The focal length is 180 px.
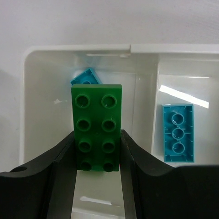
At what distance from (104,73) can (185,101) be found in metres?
0.104

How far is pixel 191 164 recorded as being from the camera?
213mm

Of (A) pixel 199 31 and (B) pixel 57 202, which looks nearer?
(B) pixel 57 202

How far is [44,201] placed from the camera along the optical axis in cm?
6.4

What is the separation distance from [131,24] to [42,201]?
0.219 metres

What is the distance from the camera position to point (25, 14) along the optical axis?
246mm

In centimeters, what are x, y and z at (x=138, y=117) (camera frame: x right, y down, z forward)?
(3.6, 1.0, 22.8)

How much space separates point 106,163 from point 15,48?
8.68 inches

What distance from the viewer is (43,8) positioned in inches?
9.50

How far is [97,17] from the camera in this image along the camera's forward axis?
230 mm

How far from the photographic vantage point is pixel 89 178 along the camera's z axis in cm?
25.1

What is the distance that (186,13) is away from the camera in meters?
0.213

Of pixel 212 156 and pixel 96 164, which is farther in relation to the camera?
pixel 212 156

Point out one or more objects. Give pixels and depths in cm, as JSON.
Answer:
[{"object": "cyan lego", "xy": [85, 76], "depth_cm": 22.2}, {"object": "green two-by-four lego", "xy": [96, 125], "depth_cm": 11.9}, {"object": "white tray", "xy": [27, 91], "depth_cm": 15.8}]

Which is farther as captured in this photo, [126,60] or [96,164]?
[126,60]

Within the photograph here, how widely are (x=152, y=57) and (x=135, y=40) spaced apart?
0.088 m

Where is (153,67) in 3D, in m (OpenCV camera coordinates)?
(0.047, -0.045, 0.194)

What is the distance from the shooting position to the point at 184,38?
216mm
